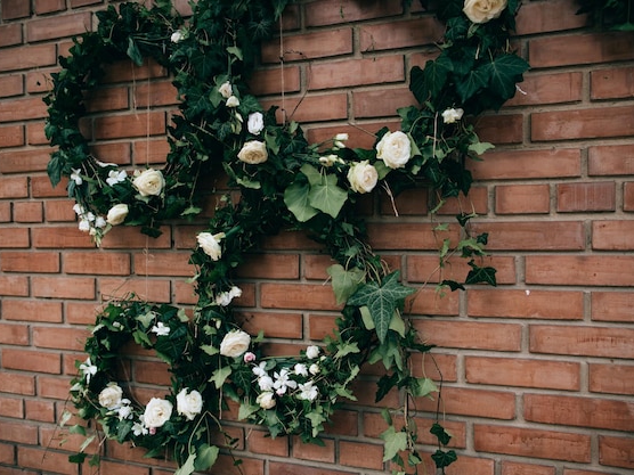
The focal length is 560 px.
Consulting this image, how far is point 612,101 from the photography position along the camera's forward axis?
1.39m

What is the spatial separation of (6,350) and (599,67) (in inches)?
84.3

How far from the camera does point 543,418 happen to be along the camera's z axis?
1.46 m

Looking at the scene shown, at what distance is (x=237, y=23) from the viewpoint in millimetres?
1643

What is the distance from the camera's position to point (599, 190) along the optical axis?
55.0 inches

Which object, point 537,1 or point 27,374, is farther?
point 27,374

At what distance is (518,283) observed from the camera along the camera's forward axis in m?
1.48

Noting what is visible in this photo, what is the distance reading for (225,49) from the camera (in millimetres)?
1659

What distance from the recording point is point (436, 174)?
1455mm

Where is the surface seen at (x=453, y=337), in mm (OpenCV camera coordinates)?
(377, 278, 1536)

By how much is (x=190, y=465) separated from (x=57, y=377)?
646 millimetres

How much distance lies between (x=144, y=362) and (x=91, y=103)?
2.95 feet

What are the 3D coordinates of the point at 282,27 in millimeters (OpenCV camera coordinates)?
(-105, -632, 1676)

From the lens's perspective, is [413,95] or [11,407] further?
[11,407]

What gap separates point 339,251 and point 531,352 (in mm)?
580

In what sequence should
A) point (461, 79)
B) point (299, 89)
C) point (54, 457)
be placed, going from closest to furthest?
point (461, 79)
point (299, 89)
point (54, 457)

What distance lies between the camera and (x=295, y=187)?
1.53 m

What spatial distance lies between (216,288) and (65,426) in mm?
821

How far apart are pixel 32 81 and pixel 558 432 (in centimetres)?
202

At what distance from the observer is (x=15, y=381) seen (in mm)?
2043

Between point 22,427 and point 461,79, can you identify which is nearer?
point 461,79

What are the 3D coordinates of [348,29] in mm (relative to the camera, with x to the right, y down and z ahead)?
(91, -602, 1605)

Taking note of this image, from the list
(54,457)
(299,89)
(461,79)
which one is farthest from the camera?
(54,457)
